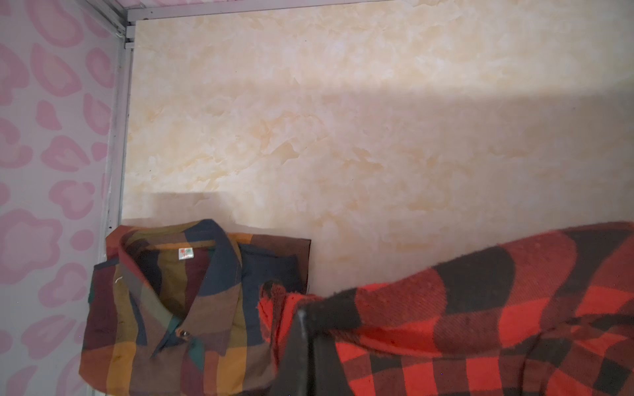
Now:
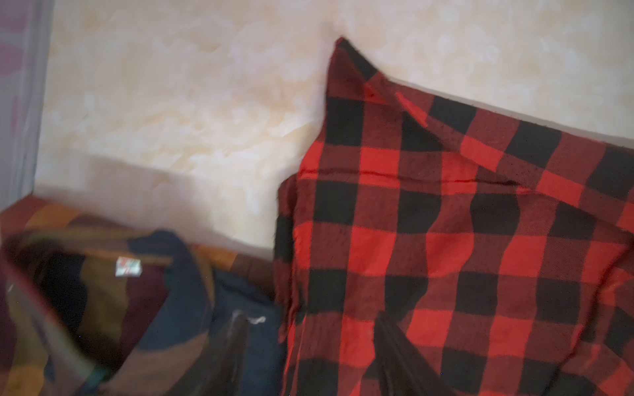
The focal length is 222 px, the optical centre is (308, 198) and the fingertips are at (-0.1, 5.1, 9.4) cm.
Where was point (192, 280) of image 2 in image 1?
[226, 249]
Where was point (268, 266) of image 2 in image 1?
[273, 238]
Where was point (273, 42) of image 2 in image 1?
[255, 100]
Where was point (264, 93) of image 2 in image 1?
[254, 131]
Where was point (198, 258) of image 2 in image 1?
[229, 237]
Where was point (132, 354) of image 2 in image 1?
[195, 300]
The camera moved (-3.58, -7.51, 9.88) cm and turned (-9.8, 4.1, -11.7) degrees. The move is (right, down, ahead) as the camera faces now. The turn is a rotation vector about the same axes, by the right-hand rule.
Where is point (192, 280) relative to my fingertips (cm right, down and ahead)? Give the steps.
Match in image 1: (226, 249)
Lens distortion: small
Corrected for the turn = (226, 249) rotated by (9.8, -4.1, 11.7) degrees = (204, 192)
Disparity in y = 192 - 280 = -88 px
Pixels from centre = 192 - 198 = -6 px
Depth = (focal length × move down - pixels from centre × move ahead) / disparity = (222 × (-7.51) - (-6) × 9.88) / (-88) = (-1667.22 - (-59.28)) / (-88) = -1607.94 / (-88) = 18.3 cm
Right of the camera ≈ -9.6 cm
Down from the camera ≈ 6.4 cm
Offset = (right, down, depth) - fingertips = (-9.6, 6.4, 18.3) - (-0.1, 5.1, 9.4) = (-9.5, 1.3, 8.9) cm
Would the fingertips close on that exact spot? no
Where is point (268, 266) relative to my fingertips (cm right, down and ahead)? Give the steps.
Match in image 1: (273, 238)
Lens distortion: small
Corrected for the turn = (273, 238) rotated by (9.8, -4.1, 11.7) degrees = (254, 191)
Disparity in y = 191 - 266 = -75 px
Pixels from centre = 191 - 198 = -7 px
Depth = (focal length × move down - pixels from centre × move ahead) / disparity = (222 × (-7.51) - (-7) × 9.88) / (-75) = (-1667.22 - (-69.16)) / (-75) = -1598.06 / (-75) = 21.3 cm
Right of the camera ≈ -3.8 cm
Down from the camera ≈ 6.1 cm
Offset = (right, down, depth) - fingertips = (-3.8, 6.1, 21.3) - (-0.1, 5.1, 9.4) = (-3.7, 1.0, 11.9) cm
Would the fingertips close on that exact spot? no
